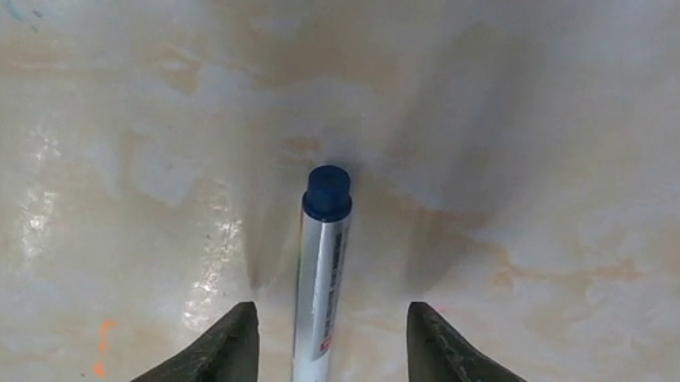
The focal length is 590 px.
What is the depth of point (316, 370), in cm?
16.4
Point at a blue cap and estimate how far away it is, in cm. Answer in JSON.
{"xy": [325, 201], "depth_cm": 12.2}
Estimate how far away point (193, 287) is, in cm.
15.4
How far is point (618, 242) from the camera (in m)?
0.14
